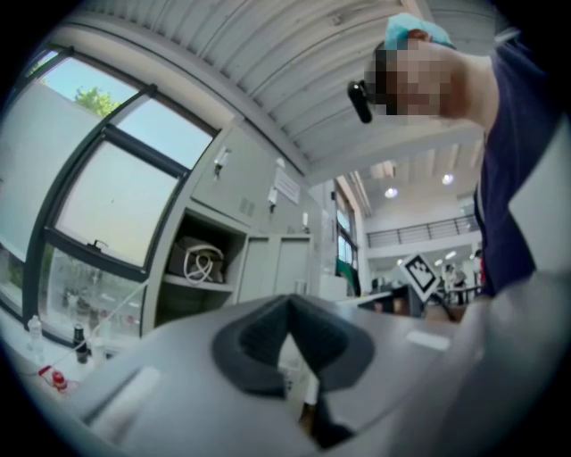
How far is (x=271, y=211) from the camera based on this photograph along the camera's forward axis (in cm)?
62.0

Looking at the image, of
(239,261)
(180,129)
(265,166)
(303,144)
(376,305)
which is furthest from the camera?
(303,144)

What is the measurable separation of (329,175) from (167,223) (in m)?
1.86

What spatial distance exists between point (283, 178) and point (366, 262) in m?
5.63

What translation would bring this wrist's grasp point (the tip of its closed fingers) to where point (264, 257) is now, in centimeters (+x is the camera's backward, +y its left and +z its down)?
(-34.6, 8.2, 4.6)

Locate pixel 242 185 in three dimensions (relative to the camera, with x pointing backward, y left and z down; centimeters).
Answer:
(-51.8, 17.7, -17.8)

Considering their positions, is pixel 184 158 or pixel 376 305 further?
pixel 184 158

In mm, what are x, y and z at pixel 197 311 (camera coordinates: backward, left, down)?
(-618, 507, 478)

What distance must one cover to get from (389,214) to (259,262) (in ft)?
21.68

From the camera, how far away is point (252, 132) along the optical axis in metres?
1.24

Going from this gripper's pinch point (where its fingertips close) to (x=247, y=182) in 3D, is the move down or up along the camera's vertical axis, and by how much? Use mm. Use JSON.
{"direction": "up", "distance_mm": 250}

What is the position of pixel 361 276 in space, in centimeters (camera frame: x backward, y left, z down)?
(-462.3, -292.1, 182.8)

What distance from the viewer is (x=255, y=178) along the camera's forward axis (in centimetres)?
57.9

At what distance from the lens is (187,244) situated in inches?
18.31

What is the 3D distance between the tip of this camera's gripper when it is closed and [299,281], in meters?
0.29

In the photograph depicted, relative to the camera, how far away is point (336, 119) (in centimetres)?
123.0

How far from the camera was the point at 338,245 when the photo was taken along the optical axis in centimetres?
340.6

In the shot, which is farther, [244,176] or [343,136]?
[343,136]

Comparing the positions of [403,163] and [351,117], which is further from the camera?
[403,163]

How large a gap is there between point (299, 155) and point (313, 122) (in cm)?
46.8

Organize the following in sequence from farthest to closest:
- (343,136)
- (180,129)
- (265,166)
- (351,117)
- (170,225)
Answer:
(343,136), (351,117), (180,129), (265,166), (170,225)

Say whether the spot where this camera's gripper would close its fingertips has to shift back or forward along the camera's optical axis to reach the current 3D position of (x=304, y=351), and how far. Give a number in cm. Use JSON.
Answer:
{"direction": "back", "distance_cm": 2.6}

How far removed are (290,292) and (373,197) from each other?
6.47m

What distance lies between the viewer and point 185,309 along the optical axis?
571mm

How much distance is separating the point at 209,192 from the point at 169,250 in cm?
21.9

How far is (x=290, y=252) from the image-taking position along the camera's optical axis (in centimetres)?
43.8

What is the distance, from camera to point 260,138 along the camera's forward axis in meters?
1.33
